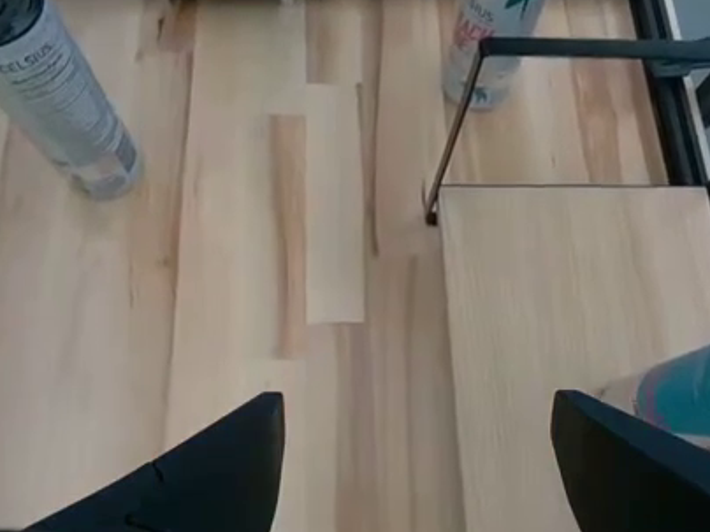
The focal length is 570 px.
Say whether the arm needs to shift left or right to align with the can @ <2, 30>.
Left, as far as I can tell.
How far away along the pointing direction is the can @ <2, 30> from the gripper fingertips?
22.2 centimetres or so.
